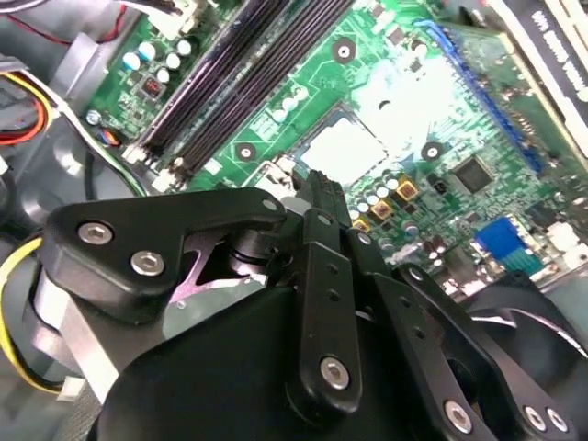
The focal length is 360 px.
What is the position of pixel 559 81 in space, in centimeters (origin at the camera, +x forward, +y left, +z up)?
(11.8, -8.7, 4.5)

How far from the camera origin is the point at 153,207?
0.088 m

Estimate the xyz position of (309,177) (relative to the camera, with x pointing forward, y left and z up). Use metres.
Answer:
(0.164, -0.007, 0.018)

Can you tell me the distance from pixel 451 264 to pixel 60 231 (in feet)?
0.737

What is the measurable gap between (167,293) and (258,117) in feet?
0.478

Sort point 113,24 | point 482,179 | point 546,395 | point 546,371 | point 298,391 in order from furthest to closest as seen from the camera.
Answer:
point 482,179
point 113,24
point 546,371
point 546,395
point 298,391

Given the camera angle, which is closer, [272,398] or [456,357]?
[272,398]

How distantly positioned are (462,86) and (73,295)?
19.4cm

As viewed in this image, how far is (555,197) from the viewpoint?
0.218m

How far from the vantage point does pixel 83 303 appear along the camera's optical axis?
71 millimetres

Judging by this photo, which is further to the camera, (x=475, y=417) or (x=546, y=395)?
(x=546, y=395)

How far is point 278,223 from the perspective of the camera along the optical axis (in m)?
0.111

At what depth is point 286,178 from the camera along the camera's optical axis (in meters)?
0.214

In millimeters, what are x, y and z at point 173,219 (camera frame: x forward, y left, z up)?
(88, 29, 0)

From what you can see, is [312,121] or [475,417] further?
[312,121]

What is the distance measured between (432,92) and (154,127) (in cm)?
14.3

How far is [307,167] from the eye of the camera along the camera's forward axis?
20.9 cm

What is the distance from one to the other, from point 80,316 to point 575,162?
168 millimetres

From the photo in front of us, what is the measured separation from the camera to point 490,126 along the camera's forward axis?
0.650ft

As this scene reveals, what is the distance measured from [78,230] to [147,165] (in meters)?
0.134

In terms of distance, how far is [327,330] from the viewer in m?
0.072

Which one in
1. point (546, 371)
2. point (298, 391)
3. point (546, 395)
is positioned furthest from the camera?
point (546, 371)

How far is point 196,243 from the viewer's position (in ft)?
0.308
